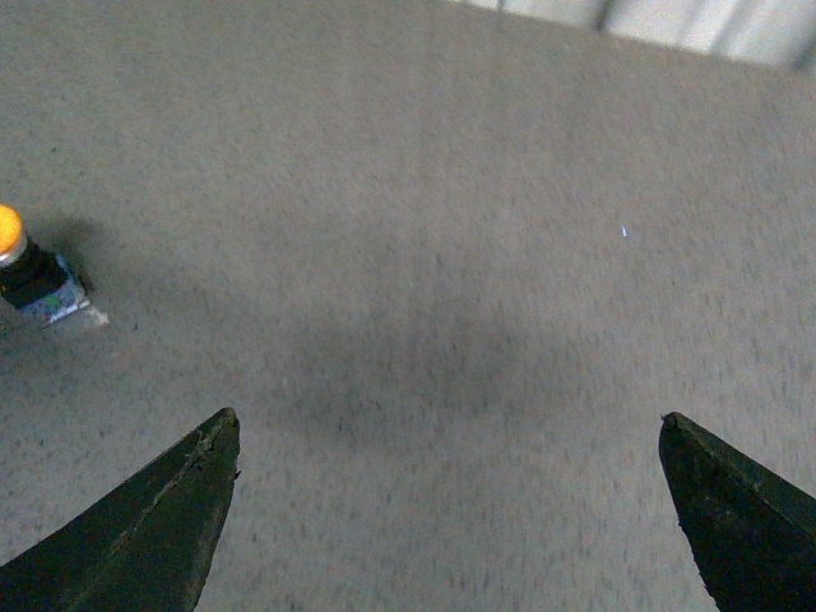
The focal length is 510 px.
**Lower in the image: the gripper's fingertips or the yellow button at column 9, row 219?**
the gripper's fingertips

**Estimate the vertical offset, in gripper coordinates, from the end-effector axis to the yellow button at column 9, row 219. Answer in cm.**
down 2.1 centimetres

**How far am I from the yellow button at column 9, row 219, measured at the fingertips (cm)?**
about 28.4 centimetres

